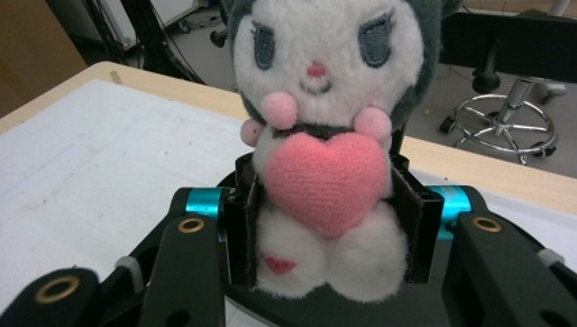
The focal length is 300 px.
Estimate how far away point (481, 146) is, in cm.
112.7
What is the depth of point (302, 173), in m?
0.072
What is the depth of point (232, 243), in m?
0.077
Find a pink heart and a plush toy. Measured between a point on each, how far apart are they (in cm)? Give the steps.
Pink heart: pixel (325, 179), depth ≈ 7.1 cm
Plush toy: pixel (335, 57), depth ≈ 7.2 cm
Gap across the image ≈ 2.9 cm
Depth gap = 7.2 − 7.1 = 0.1 cm
Distance = √(gap across the image² + depth gap²) = √(2.9² + 0.1²) = 2.9 cm
